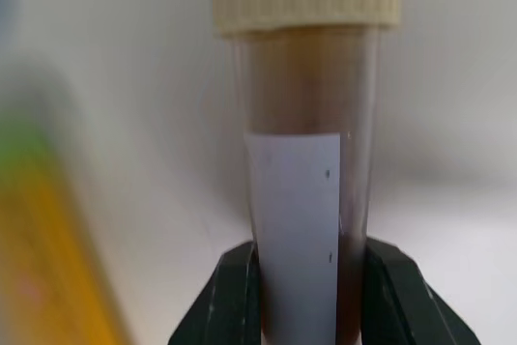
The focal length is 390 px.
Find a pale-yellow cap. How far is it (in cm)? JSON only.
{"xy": [245, 8], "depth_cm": 6.1}
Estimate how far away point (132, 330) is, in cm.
12.1
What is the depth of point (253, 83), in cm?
6.7
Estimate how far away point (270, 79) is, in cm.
6.5
